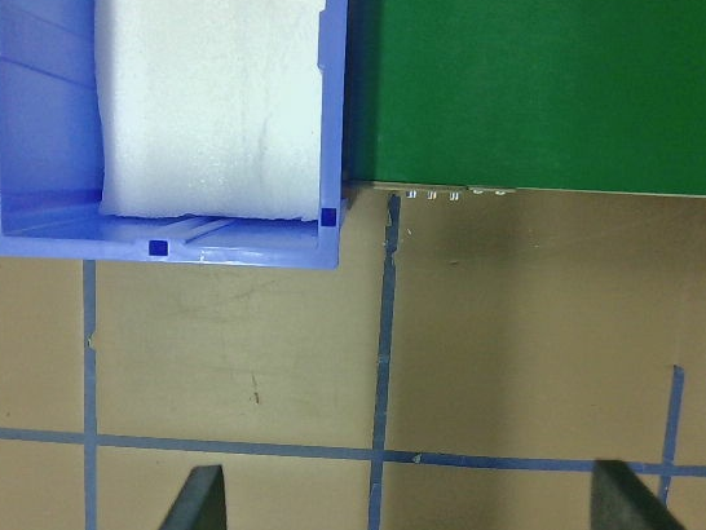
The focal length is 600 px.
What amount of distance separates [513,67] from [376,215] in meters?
0.150

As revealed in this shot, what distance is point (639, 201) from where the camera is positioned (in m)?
0.464

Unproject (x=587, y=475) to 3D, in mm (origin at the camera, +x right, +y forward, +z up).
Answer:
(195, 497, -174)

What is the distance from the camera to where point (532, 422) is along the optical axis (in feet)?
1.611

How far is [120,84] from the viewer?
1.395ft

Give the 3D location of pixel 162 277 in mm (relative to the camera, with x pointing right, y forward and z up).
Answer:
(-152, 481, -10)

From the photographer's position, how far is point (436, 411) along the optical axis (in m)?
0.492

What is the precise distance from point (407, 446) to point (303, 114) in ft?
0.915

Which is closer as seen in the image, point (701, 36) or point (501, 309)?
point (701, 36)

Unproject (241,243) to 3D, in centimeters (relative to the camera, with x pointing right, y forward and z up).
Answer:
(-6.5, 34.9, 1.2)

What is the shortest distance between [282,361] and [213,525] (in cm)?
35.4

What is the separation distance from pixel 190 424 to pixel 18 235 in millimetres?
224

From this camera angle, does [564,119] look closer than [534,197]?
Yes

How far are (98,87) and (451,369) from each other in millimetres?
340

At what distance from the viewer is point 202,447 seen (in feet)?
1.643

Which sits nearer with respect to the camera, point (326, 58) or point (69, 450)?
point (326, 58)

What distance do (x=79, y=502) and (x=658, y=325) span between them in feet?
1.646

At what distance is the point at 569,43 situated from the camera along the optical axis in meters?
0.377

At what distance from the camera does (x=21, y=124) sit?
35.1 cm

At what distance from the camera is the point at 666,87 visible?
1.245 feet

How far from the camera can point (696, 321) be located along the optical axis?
47.7cm

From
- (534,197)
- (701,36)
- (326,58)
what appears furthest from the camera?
(534,197)

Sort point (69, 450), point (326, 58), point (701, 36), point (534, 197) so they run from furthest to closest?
point (69, 450) → point (534, 197) → point (701, 36) → point (326, 58)
